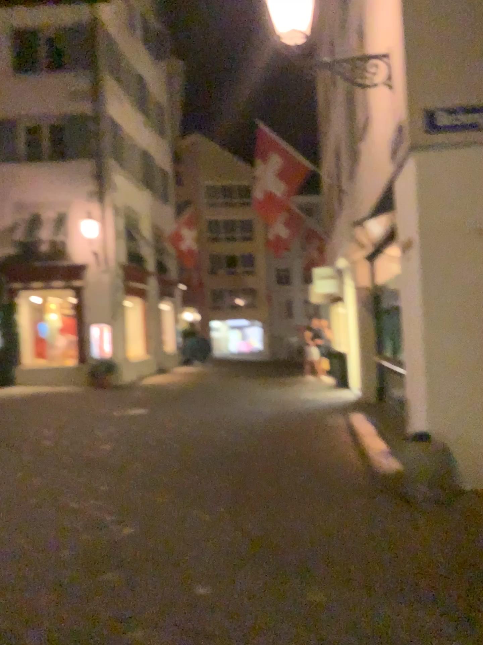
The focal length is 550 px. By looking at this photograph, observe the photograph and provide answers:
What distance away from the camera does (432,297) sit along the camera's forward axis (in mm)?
4750

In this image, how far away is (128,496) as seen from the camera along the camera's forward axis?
4.77 meters

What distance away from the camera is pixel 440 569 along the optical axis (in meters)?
3.30

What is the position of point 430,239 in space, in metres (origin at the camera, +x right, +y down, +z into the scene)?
(1.68, -0.67, 4.84)

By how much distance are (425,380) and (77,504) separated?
317 centimetres

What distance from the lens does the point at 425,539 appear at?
3.70m

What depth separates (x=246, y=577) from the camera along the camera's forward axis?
327 centimetres

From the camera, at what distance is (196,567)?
3424 millimetres

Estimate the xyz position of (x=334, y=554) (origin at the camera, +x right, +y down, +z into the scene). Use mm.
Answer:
(609, 1543, 3527)

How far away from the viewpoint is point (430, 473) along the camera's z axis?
455 centimetres

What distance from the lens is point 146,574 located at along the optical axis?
3.34m

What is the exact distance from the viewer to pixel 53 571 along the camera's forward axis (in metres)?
3.41

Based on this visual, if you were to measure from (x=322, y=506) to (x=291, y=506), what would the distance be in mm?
241

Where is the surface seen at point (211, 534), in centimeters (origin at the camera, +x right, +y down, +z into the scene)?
(-21, 157, 392)
